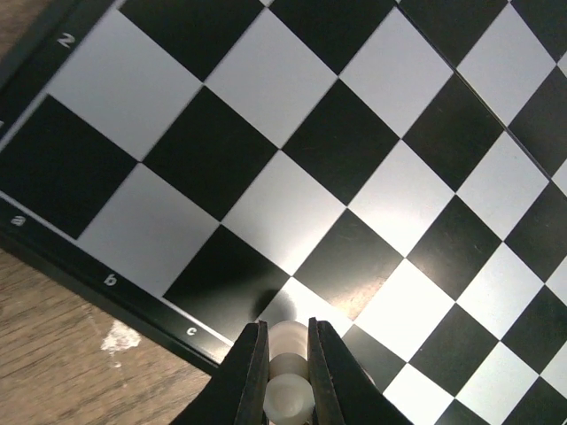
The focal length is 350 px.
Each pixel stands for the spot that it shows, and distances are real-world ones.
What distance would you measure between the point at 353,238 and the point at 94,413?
0.395 ft

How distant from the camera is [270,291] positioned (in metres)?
0.123

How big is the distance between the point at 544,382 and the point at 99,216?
20.0cm

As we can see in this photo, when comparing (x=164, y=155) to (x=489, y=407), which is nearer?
(x=164, y=155)

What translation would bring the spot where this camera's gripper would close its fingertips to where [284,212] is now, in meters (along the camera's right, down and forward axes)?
(-0.001, -0.036, 0.025)

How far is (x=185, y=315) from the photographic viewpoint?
0.118 meters

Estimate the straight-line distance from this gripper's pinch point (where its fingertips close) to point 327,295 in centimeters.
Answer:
3.6

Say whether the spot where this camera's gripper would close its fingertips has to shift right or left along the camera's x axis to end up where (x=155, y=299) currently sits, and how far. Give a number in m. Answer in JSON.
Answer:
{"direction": "left", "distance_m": 0.044}

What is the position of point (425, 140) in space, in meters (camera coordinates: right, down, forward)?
(0.051, -0.028, 0.127)

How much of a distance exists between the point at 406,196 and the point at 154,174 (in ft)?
0.290

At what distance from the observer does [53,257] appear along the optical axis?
107 millimetres

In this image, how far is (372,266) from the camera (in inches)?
5.12

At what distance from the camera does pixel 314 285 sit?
126mm

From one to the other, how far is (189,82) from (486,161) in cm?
11.3

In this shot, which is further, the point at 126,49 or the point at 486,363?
the point at 486,363

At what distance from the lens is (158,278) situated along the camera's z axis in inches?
4.50

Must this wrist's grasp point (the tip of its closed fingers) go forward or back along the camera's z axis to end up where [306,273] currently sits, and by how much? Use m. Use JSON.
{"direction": "forward", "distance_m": 0.030}

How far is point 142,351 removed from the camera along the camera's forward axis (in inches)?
5.26

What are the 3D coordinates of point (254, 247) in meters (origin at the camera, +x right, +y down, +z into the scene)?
(-0.011, 0.011, 0.119)

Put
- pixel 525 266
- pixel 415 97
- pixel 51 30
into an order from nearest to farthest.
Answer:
pixel 51 30
pixel 415 97
pixel 525 266

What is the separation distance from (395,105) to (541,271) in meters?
0.099

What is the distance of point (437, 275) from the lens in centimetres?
13.7

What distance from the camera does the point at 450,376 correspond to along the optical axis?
14.7 centimetres

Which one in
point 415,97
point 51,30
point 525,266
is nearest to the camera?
point 51,30

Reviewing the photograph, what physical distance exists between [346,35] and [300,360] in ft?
0.337

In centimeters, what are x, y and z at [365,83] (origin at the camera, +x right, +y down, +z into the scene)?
(2.7, -4.5, 11.9)
